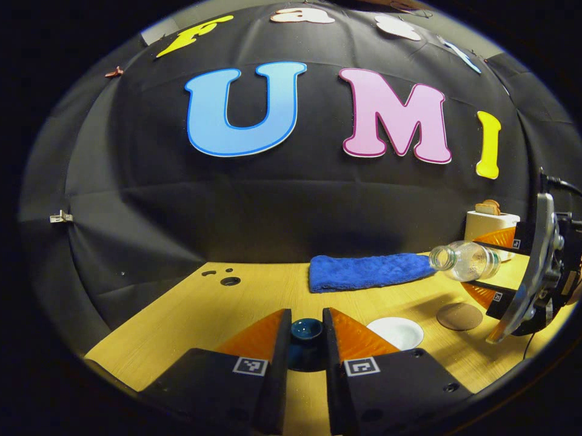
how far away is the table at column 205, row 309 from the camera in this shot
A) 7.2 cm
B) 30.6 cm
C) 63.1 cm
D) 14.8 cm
B) 30.6 cm
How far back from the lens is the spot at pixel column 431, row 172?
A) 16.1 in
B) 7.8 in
A) 16.1 in
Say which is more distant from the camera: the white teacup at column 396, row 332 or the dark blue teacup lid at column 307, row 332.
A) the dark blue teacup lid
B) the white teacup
B) the white teacup
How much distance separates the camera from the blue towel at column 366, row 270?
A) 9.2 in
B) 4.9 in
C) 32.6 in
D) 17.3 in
D) 17.3 in
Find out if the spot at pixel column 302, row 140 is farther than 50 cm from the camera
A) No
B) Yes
A) No
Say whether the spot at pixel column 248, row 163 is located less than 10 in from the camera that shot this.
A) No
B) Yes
A) No
